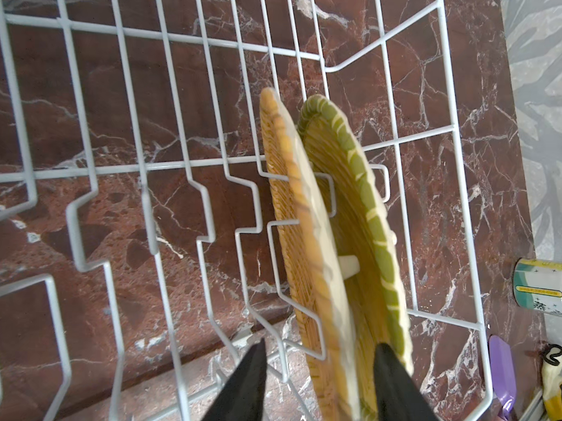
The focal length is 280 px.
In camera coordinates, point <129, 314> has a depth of 206 millimeters.
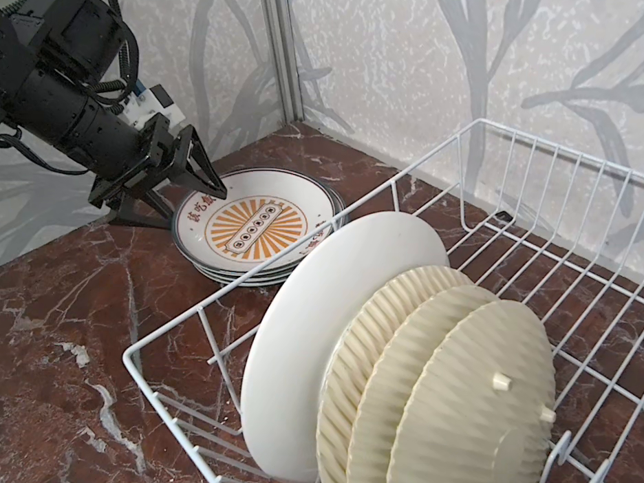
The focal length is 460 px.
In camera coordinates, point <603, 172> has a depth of 501 millimeters.
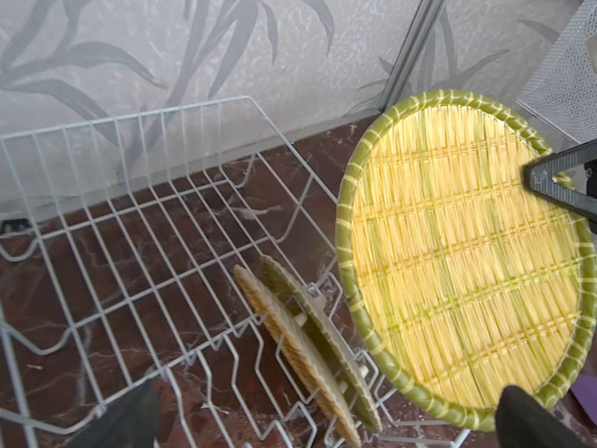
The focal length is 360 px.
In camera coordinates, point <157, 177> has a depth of 546 millimeters.
